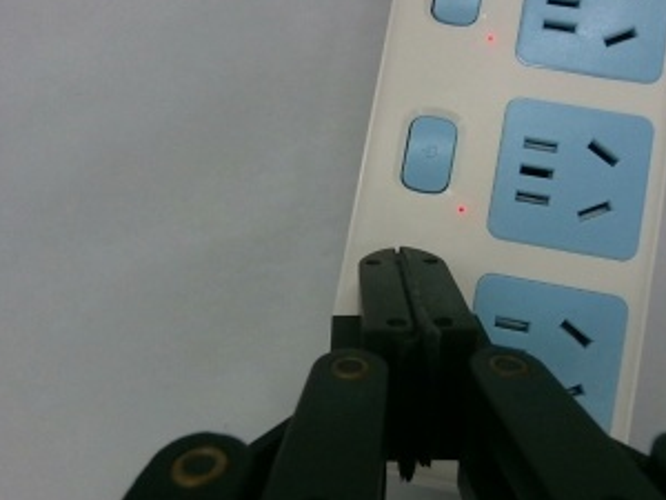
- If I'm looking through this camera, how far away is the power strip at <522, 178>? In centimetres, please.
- Looks like 11 centimetres.
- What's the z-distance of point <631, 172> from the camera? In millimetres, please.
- I'd estimate 107 millimetres.
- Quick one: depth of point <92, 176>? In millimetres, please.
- Depth: 154 millimetres.
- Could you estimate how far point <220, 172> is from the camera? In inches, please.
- The camera is 6 inches from point <220, 172>.
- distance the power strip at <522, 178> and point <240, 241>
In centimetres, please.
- 8 centimetres
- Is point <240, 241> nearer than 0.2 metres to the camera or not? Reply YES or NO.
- YES.
